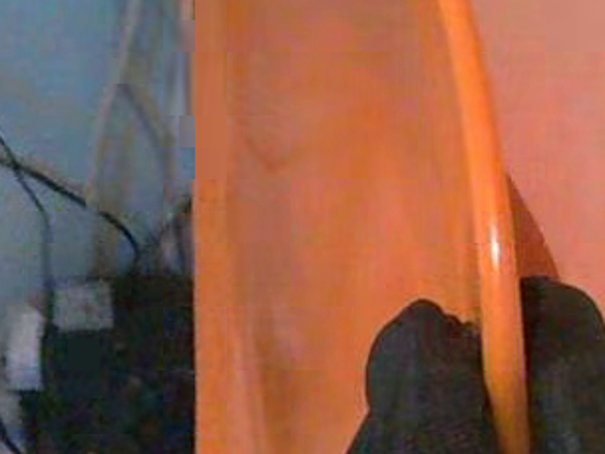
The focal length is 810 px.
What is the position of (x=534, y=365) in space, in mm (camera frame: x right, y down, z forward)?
(22, 13, 74)

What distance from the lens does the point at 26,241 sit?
562 mm

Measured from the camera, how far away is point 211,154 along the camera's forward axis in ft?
0.856

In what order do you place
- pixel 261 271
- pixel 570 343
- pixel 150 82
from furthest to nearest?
1. pixel 150 82
2. pixel 261 271
3. pixel 570 343

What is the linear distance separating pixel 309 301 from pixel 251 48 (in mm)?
73

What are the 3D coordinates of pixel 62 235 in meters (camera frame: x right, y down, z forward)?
(-0.156, 0.007, 0.557)

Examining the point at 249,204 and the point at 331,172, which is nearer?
the point at 331,172

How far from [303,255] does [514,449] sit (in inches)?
5.52

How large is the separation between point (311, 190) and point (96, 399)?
34.7 cm

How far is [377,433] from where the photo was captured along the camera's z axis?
0.071m

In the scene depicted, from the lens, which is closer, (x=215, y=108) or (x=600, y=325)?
(x=600, y=325)

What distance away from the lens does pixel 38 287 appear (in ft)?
1.947

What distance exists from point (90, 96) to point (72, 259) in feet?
0.431

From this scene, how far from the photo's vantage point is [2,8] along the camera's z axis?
448 mm

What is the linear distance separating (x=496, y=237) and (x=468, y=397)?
0.018 meters

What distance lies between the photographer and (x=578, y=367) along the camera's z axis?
70 millimetres

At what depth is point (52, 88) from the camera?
0.483 meters

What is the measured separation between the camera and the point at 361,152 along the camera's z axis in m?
0.171

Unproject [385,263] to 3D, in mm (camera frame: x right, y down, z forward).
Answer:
(17, 8, 162)

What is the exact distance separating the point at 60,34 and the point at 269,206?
0.906 feet

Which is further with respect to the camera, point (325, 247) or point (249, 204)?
point (249, 204)

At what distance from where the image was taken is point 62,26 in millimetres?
456

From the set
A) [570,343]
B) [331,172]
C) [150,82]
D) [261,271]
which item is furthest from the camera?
[150,82]
